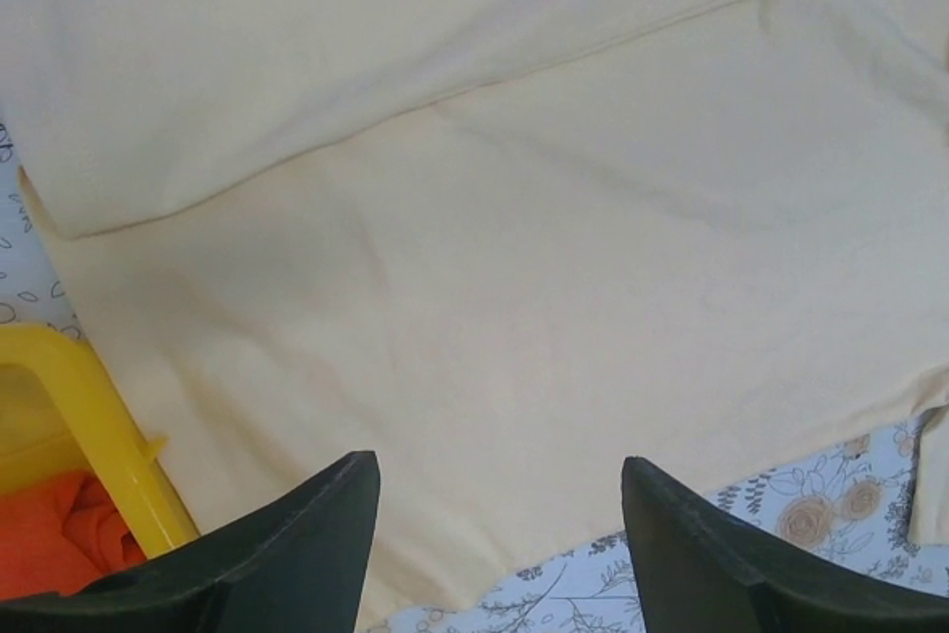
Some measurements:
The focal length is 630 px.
**how far in front of the tool tip is the cream cloth seen at 711,248, along the approach
[mm] Return JSON.**
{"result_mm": 172}

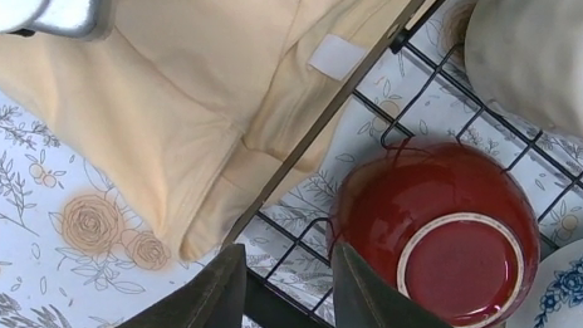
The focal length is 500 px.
**how far in front of the tool tip is the white label, along the approach
[mm] Return JSON.**
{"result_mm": 151}

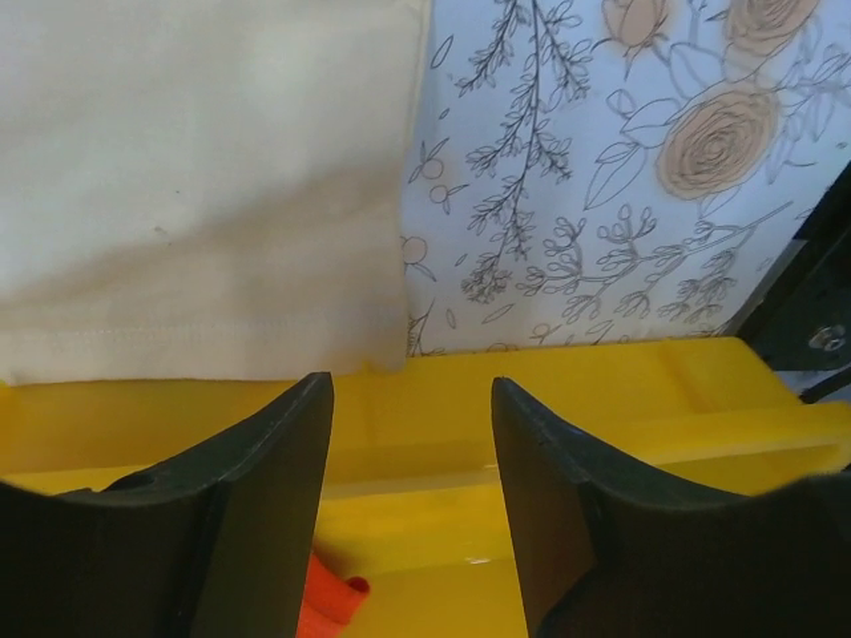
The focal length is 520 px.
**how far in front of the tool tip is the yellow tray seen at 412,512, along the approach
[mm] Return JSON.**
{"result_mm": 28}

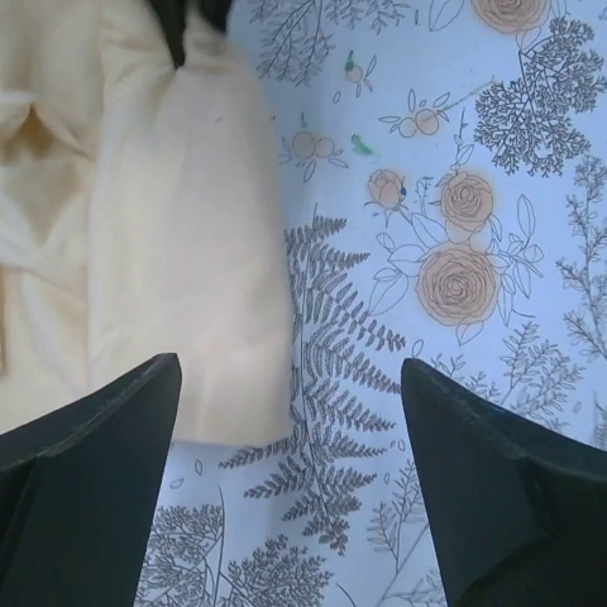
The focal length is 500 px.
**how far in front of the tool tip is the cream cloth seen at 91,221, along the approach
[mm] Return JSON.**
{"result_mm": 81}

